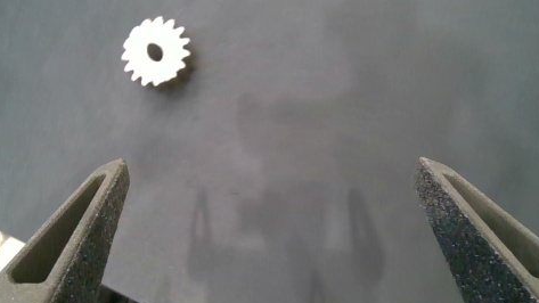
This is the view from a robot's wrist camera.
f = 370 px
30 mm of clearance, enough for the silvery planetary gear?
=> No.
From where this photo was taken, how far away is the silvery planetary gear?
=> 249 mm.
